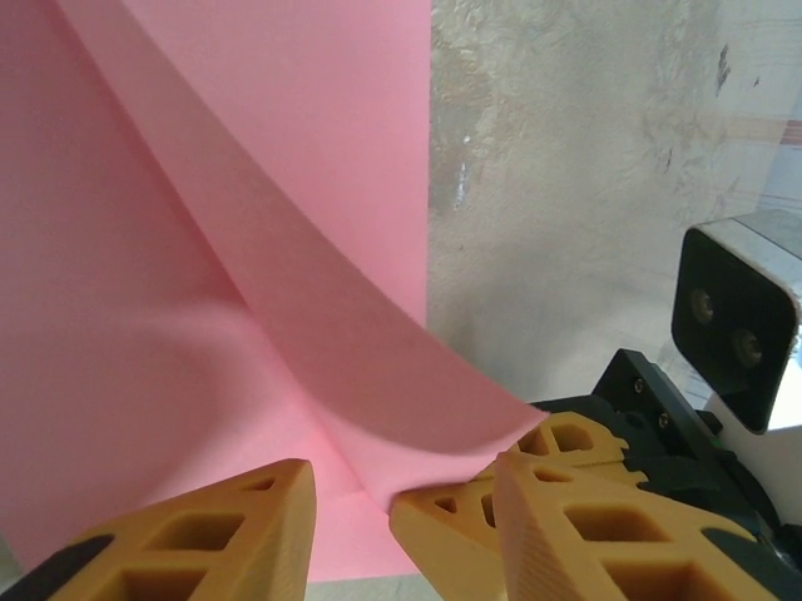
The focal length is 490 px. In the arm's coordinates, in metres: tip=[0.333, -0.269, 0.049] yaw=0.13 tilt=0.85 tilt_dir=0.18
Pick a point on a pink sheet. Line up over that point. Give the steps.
Pink sheet: pixel (157, 247)
Going straight down, the gripper lands at: (318, 421)
Error right in the picture ≈ -0.023 m
Error up in the picture ≈ 0.044 m
Picture right, in the arm's axes = (cos(yaw), sin(yaw)) = (cos(0.13), sin(0.13)) = (0.992, 0.130)
Picture up, in the arm's axes = (-sin(yaw), cos(yaw)) = (-0.130, 0.992)
Move = error right × picture right + error up × picture up = -0.023 × (0.992, 0.130) + 0.044 × (-0.130, 0.992) = (-0.029, 0.041) m
Target = tip + move = (0.333, -0.269) + (-0.029, 0.041) = (0.304, -0.228) m
Distance to move = √((-0.029)² + 0.041²) = 0.050 m
Lined up to begin with (within 0.02 m)? 0.050 ≥ 0.02, so no
